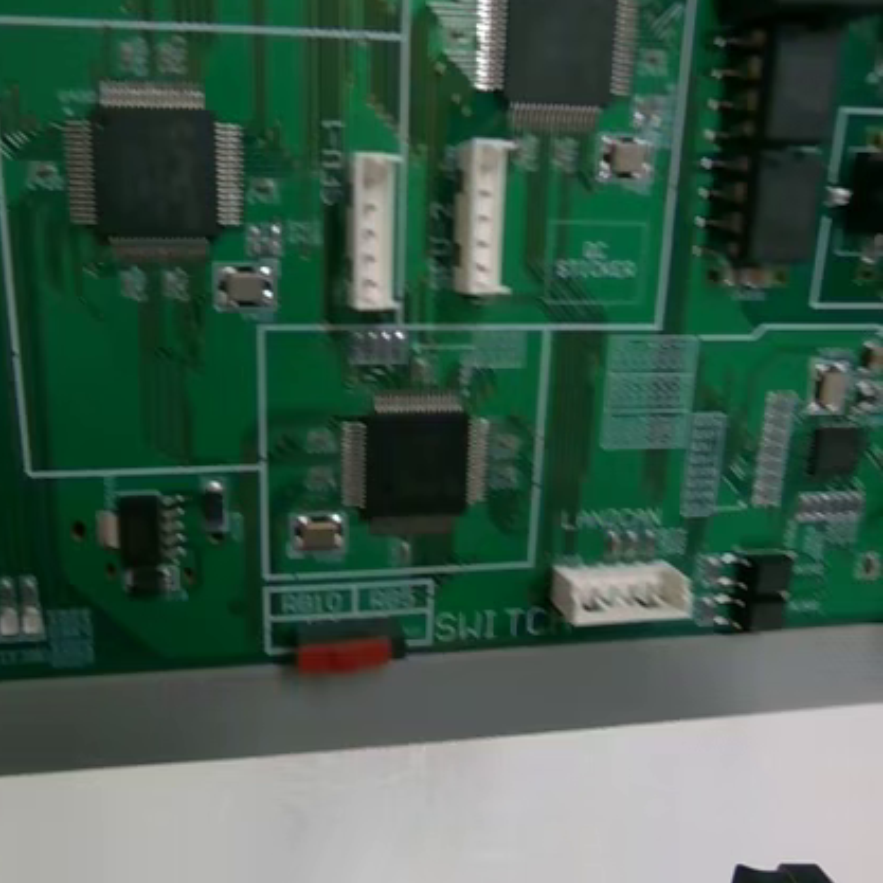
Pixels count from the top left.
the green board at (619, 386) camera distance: 3.1 inches
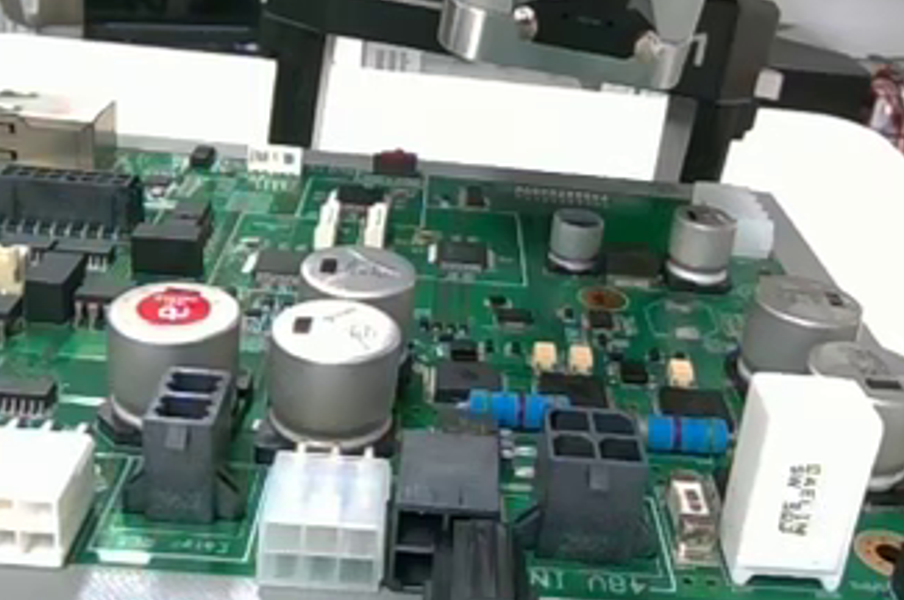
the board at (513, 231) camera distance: 9.4 inches
